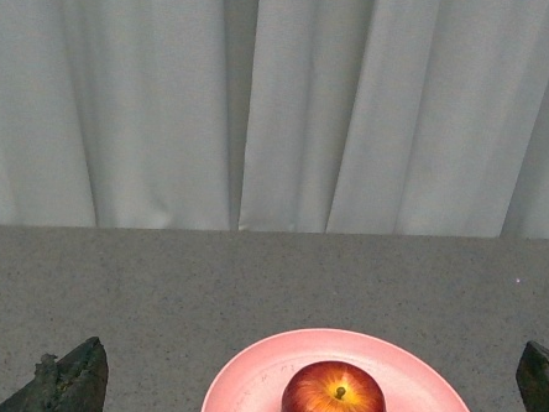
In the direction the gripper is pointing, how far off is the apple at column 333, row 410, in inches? 6.9 in
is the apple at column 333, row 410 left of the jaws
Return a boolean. false
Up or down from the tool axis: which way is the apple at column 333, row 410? down
